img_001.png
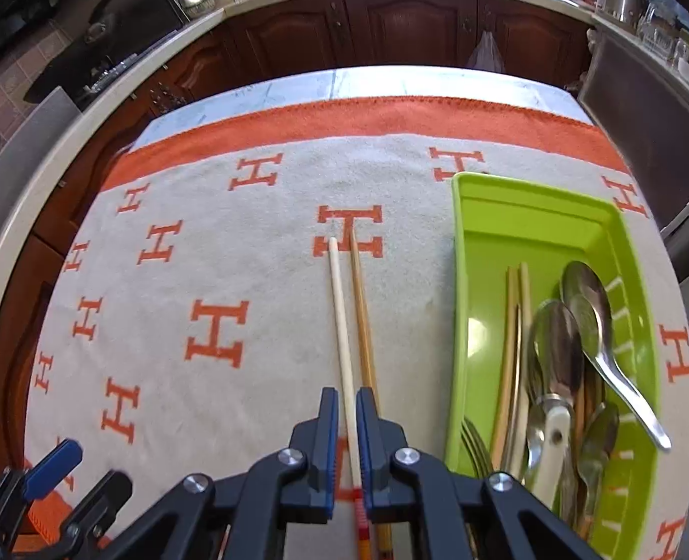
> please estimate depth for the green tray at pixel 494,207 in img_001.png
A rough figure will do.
167 mm
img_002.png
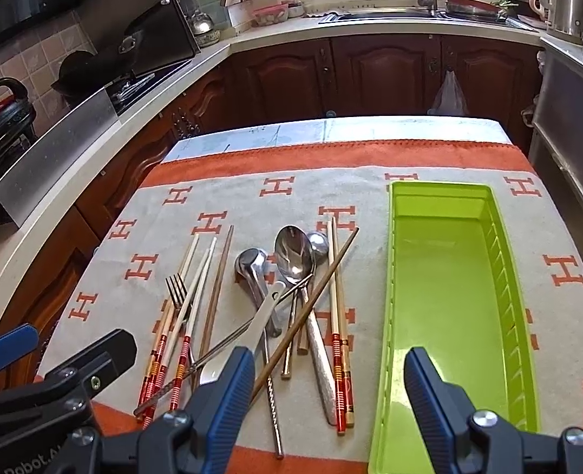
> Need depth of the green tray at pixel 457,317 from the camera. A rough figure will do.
268 mm
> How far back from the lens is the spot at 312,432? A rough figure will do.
230 mm
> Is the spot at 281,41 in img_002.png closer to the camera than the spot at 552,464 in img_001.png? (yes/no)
no
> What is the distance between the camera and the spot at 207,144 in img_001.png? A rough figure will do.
304 mm
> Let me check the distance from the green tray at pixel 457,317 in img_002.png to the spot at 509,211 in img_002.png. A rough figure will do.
179 mm
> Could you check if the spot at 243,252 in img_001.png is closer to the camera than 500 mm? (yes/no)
yes
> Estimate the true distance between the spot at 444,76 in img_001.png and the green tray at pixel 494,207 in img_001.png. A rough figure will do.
257 mm
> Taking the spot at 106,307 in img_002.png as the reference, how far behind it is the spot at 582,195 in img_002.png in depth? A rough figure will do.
219 mm
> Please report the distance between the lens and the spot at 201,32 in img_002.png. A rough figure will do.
1079 mm
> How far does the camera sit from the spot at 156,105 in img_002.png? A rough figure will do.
702 mm
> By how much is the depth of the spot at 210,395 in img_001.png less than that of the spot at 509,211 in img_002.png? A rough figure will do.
179 mm
